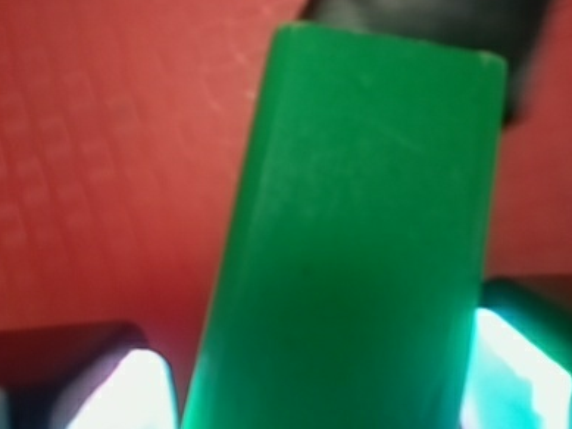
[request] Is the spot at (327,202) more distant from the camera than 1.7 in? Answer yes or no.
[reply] yes
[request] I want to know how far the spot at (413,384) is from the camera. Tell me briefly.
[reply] About 2.6 in from the camera.
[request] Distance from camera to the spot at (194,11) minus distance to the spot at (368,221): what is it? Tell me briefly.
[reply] Looks like 1.4 in.
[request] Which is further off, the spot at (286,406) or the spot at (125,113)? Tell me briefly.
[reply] Probably the spot at (125,113).
